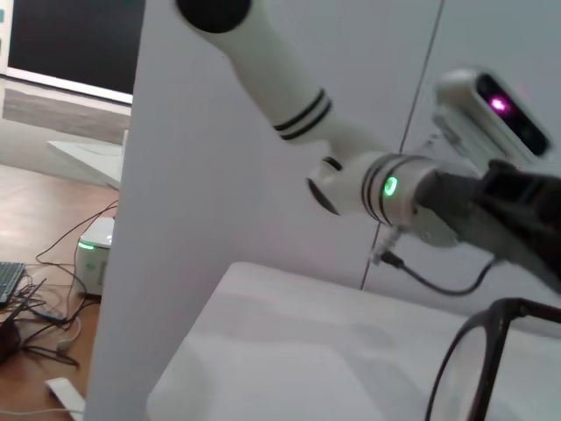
Distance of the spot at (x=21, y=130) from the lens? [cm] Return JSON.
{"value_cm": 253.8}
From the camera's point of view, which is nearer: the spot at (x=362, y=67) or the spot at (x=502, y=402)? Return JSON.
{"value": "spot at (x=502, y=402)"}
Is distance camera to the spot at (x=16, y=394) smaller than 50 cm? Return JSON.
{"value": false}
How far off is the spot at (x=362, y=67) from the spot at (x=488, y=52)? [cm] Return JSON.
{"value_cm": 15.9}
Give me the range from the camera to the spot at (x=158, y=164). [cm] Return JSON.
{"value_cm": 71.7}
How much distance separates the camera from the spot at (x=170, y=67)? [cm] Return JSON.
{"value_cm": 68.9}
